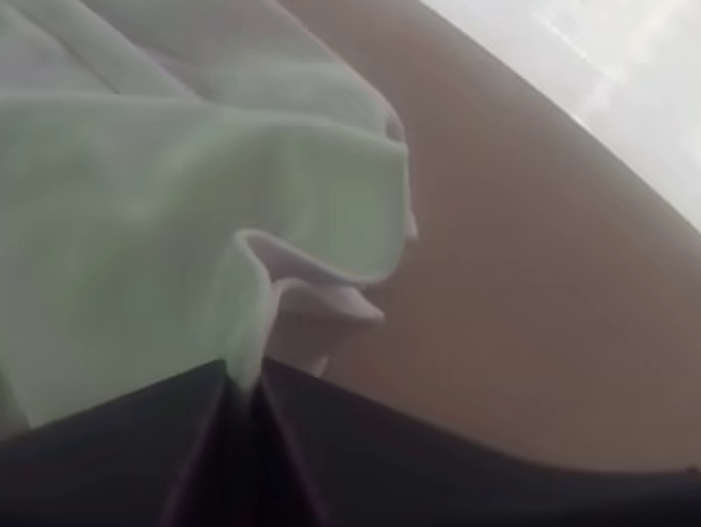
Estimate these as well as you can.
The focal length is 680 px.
1. Estimate how far from the lens point <556, 280> is. Roughly is fine.
28 cm.
2. depth of point <525, 103>
Roughly is fine.
34 cm.
3. Nearer to camera: point <621, 333>, or point <700, 79>?
Point <621, 333>.
4. Depth of point <240, 34> from the viewer? Roughly is fine.
24 cm.
